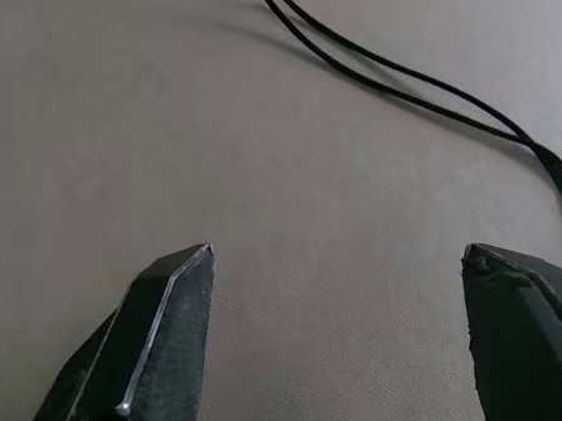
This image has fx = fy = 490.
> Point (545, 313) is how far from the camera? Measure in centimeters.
It's roughly 7.0 centimeters from the lens.
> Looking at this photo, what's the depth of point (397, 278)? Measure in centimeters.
About 12.8 centimeters.
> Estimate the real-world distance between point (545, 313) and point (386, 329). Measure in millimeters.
They're about 52 millimeters apart.
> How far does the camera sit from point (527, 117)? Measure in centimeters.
17.0 centimeters.
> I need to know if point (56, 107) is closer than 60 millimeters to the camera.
nope
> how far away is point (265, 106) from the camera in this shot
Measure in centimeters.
Looks like 15.6 centimeters.
